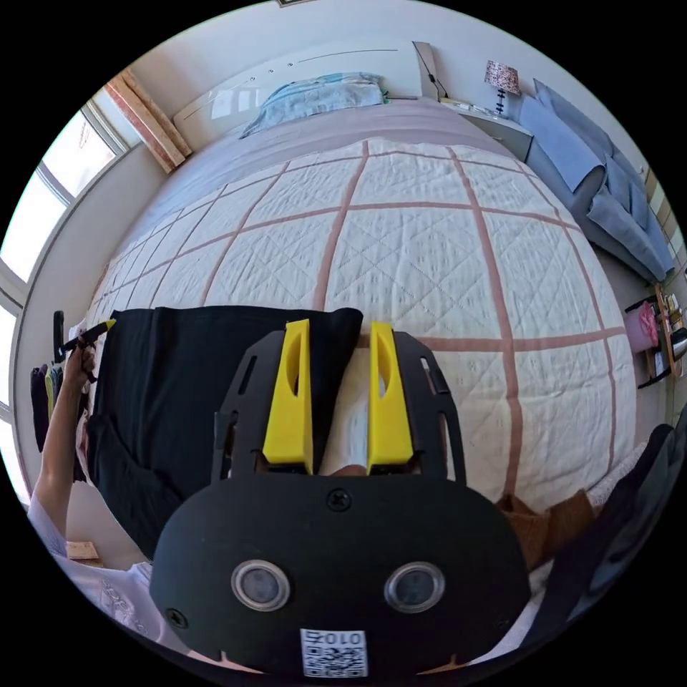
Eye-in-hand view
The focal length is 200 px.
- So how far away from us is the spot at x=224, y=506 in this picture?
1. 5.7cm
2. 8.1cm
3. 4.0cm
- 3
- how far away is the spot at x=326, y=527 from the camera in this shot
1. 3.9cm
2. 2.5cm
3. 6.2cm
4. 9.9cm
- 1
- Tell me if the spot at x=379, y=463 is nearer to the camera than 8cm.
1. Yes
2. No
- 1
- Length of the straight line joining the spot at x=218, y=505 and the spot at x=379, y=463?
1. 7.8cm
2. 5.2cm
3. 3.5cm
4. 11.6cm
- 2
